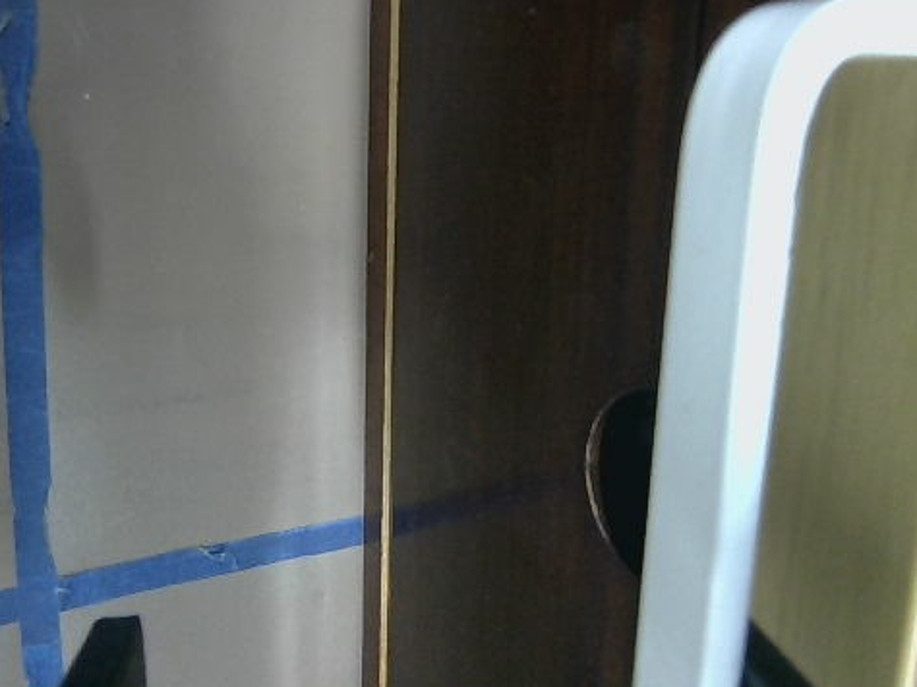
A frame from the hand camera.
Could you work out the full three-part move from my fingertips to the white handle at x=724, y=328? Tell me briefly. It's 42 mm to the right, 58 mm up and 27 mm back.
